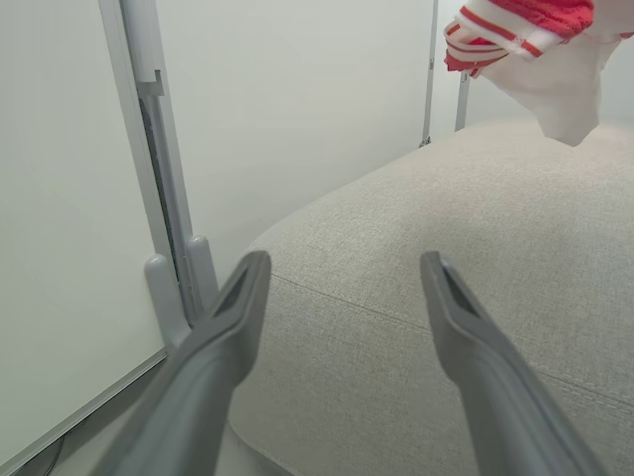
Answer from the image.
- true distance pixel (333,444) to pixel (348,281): 149 millimetres
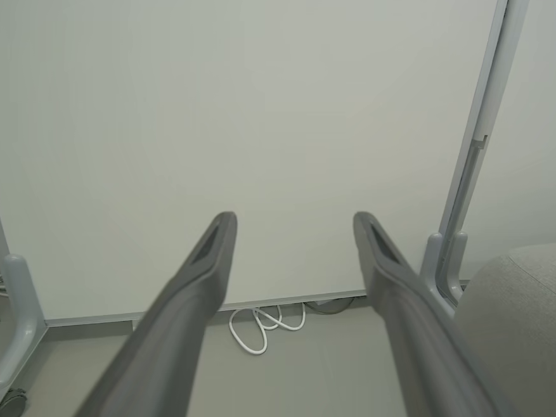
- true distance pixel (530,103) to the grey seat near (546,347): 563 millimetres
